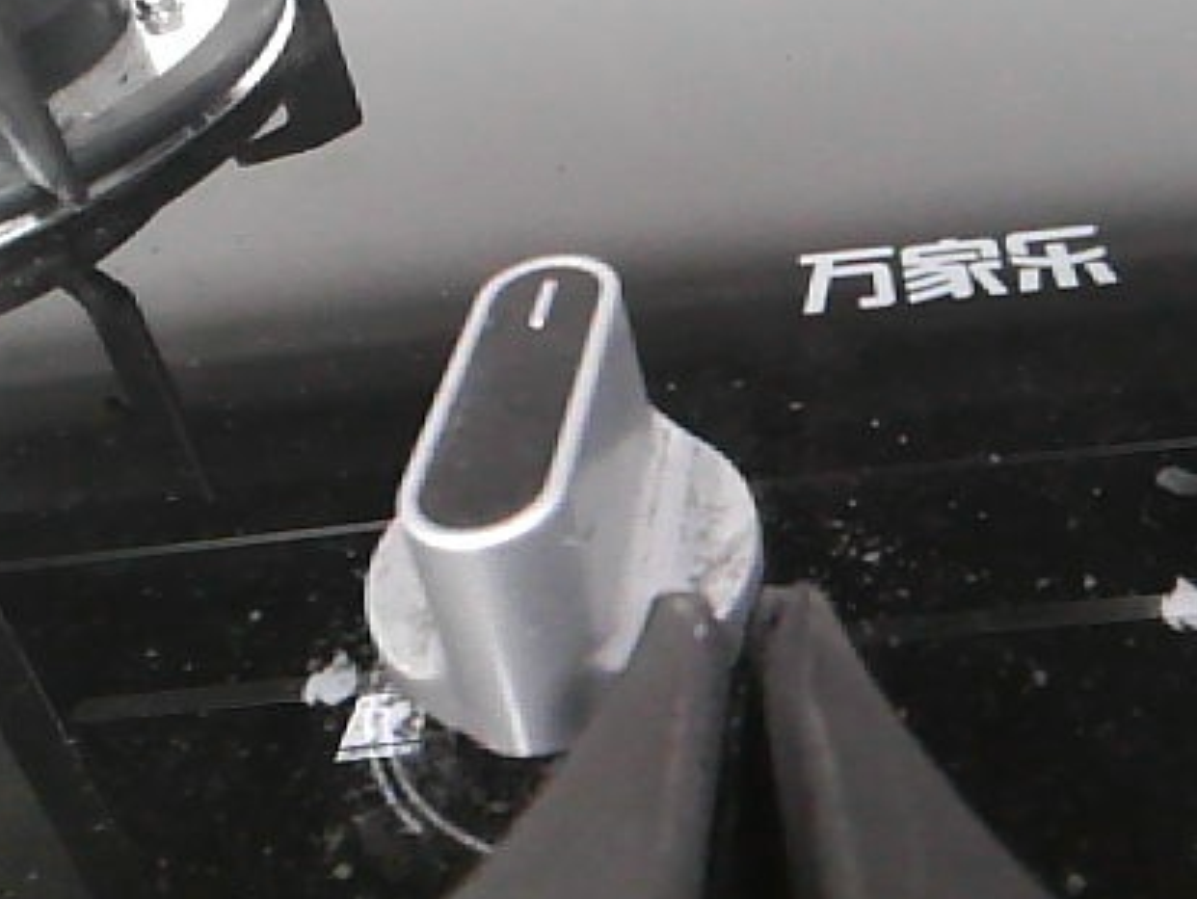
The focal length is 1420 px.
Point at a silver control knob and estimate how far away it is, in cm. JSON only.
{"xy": [553, 492], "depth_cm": 13.0}
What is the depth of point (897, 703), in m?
0.153
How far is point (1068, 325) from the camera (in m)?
0.206
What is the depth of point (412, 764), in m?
0.157
